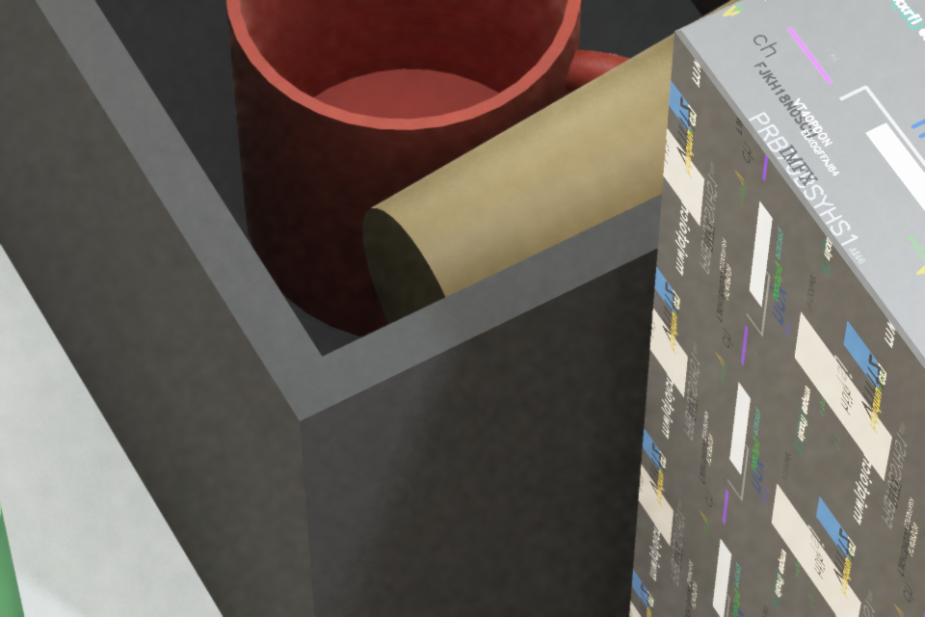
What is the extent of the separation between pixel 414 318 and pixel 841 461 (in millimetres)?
112

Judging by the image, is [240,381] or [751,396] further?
[240,381]

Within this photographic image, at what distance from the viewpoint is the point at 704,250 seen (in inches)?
27.11

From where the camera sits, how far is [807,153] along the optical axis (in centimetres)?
63.9

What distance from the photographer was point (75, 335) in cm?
92.2

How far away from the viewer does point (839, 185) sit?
0.636m

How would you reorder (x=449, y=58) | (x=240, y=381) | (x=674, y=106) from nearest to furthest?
1. (x=674, y=106)
2. (x=240, y=381)
3. (x=449, y=58)

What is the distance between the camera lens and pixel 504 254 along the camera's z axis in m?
0.819

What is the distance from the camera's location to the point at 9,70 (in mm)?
852

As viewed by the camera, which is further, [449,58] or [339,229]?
[449,58]

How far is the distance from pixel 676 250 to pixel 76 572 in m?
0.260

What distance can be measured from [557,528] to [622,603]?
0.184 ft

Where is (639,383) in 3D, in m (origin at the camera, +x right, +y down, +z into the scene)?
(0.037, 0.016, 0.802)

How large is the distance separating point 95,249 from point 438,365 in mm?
129

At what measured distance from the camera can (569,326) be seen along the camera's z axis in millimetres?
766

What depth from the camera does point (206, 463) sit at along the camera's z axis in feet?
2.764

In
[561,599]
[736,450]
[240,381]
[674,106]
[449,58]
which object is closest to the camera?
[674,106]

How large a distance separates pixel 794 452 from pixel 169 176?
15.1 cm

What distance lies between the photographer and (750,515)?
73.2 centimetres

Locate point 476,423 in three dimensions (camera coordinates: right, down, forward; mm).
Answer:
(3, 23, 778)

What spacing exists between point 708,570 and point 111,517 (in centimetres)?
20.2

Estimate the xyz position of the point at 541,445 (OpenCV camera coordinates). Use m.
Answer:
(0.017, 0.029, 0.802)
